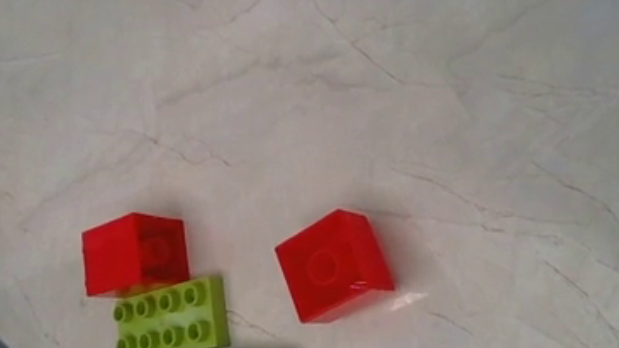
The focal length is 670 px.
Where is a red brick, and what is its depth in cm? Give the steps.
Pixel: (133, 255)
Edge pixels: (84, 258), (187, 249)
Span in pixels = √((187 - 84)² + (258 - 249)²) = 103 px
Real span ≈ 4.9 cm
Depth = focal length × real span / span in pixels = 670 × 4.9 / 103 = 31.9 cm
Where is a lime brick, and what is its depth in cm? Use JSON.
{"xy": [170, 318], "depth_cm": 30.8}
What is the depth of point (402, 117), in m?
0.248
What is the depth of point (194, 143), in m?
0.318
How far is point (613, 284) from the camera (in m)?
0.200
